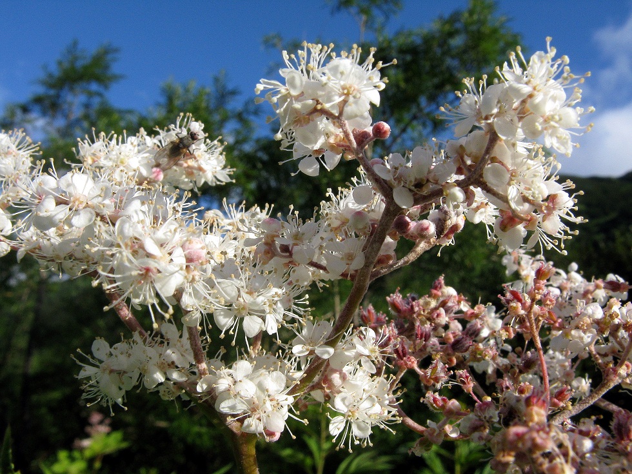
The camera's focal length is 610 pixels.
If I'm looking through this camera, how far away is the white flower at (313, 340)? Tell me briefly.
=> 8.3 cm from the camera.
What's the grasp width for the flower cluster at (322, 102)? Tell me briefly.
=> The flower cluster at (322, 102): about 1.6 cm.
